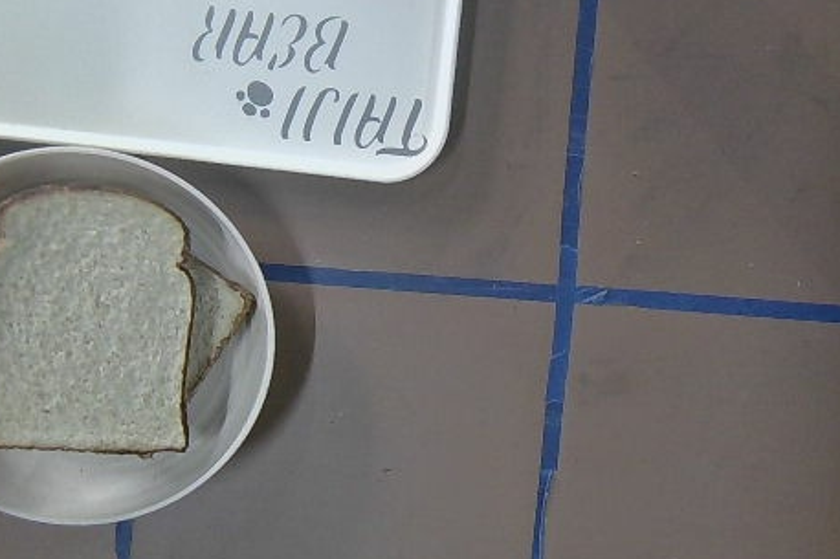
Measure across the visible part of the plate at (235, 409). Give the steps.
Actual size ≈ 21.1 cm
Opposite edges: (81, 147), (81, 525)
Size in pixels = 525 − 147 = 378 px
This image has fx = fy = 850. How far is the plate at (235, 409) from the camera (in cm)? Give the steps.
Depth = focal length × actual size ÷ size in pixels = 850 × 21.1 ÷ 378 = 47.4 cm
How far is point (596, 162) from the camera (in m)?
0.469
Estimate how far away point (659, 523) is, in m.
0.490
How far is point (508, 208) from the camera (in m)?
0.474
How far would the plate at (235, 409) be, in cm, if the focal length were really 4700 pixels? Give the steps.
Depth = focal length × actual size ÷ size in pixels = 4700 × 21.1 ÷ 378 = 262.4 cm
